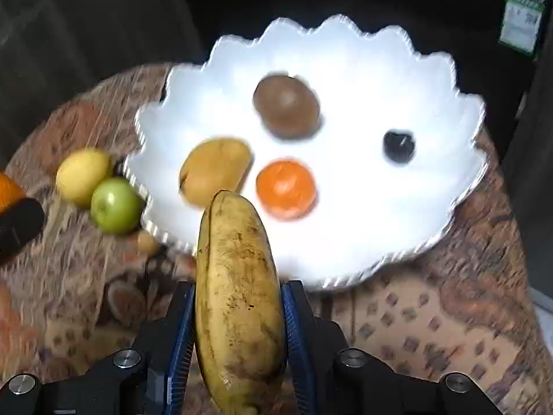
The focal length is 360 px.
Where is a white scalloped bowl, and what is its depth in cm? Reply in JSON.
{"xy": [378, 212], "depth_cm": 25.8}
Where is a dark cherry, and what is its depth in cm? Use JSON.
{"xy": [398, 142], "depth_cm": 26.8}
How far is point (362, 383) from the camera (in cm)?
6.5
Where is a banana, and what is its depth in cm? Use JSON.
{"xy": [240, 338], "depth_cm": 9.1}
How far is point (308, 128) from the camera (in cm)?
31.0
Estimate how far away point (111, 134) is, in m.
0.415
